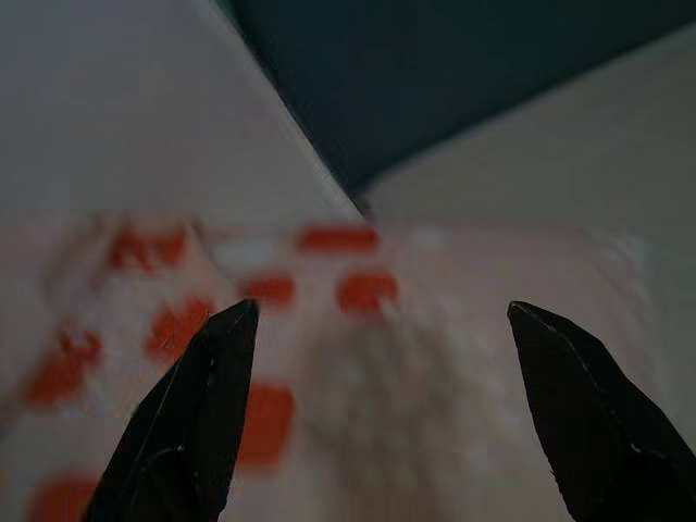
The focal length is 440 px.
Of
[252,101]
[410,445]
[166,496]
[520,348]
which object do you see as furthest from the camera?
[252,101]

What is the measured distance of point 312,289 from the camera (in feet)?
1.08

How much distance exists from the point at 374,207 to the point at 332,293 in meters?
0.30

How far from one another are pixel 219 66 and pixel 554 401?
0.40m

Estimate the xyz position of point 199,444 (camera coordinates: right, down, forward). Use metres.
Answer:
(-0.025, 0.031, 0.072)

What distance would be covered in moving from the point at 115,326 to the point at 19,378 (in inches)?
2.54

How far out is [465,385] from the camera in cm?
26.3

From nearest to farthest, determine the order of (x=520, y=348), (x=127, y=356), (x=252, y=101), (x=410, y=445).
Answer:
(x=520, y=348) < (x=410, y=445) < (x=127, y=356) < (x=252, y=101)

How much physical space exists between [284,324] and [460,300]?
0.12m

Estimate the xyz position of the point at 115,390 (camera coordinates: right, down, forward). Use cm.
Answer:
(-15.5, 9.0, 29.2)

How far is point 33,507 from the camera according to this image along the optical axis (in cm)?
24.8

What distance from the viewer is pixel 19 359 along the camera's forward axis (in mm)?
289

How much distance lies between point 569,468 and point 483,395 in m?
0.18

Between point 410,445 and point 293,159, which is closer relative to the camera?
point 410,445

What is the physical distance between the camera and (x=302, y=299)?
0.32 meters

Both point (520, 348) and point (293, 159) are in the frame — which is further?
point (293, 159)

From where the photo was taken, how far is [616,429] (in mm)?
70

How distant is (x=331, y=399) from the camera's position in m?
0.27

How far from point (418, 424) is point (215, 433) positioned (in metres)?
0.20

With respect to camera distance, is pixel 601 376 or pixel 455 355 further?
pixel 455 355

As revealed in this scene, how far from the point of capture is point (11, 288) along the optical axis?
1.050 feet

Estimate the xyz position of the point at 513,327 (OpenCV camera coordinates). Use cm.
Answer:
(4.3, 1.9, 11.4)

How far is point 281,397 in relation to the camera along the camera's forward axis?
0.27 m
